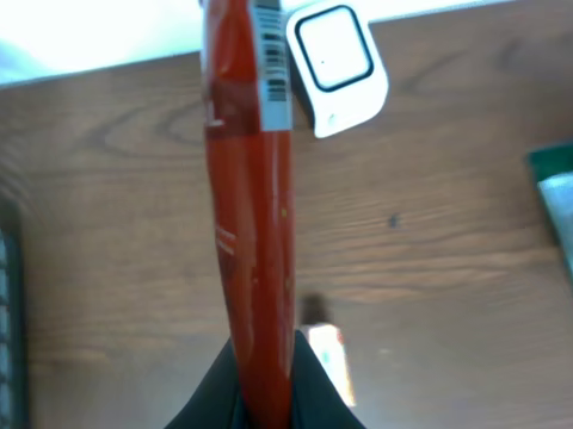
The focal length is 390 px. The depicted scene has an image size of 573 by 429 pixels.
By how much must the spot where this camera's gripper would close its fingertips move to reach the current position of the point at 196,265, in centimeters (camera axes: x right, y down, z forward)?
(-9.5, 2.3, 33.7)

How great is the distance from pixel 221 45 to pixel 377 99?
0.42m

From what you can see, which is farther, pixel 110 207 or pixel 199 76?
pixel 199 76

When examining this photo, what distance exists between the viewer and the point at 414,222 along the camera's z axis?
1.511 feet

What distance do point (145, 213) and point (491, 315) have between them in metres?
0.41

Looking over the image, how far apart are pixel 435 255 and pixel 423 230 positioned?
0.03 metres

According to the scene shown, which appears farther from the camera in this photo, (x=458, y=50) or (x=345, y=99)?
(x=458, y=50)

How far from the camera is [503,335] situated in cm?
43.5

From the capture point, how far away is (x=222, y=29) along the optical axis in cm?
5.4

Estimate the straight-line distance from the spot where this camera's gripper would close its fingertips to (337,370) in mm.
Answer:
298

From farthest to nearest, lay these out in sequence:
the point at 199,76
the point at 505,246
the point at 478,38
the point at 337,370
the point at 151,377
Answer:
the point at 478,38 → the point at 199,76 → the point at 505,246 → the point at 151,377 → the point at 337,370

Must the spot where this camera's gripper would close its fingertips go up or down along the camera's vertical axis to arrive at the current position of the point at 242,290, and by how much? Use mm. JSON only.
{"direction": "up", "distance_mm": 22}

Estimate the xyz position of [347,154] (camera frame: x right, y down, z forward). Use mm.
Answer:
(73, -73, 476)

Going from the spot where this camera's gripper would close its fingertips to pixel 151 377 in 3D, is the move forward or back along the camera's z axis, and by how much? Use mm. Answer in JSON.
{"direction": "forward", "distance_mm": 305}

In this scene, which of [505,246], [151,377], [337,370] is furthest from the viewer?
[505,246]

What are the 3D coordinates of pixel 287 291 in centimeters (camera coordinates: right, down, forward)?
(0.0, 1.2, 6.3)

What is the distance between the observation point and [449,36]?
20.70 inches

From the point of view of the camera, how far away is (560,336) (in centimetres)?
43.9

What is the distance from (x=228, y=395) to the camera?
2.48 inches

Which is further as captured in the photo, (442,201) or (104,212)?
(442,201)

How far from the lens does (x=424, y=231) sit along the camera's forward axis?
1.504 ft

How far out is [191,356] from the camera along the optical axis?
0.41 meters

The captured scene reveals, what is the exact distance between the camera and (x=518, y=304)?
0.45 m

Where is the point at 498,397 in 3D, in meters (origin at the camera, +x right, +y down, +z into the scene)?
(0.222, 0.193, 0.419)

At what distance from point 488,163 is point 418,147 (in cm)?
8.7

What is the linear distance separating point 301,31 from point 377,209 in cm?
21.5

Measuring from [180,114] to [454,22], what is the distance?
384 mm
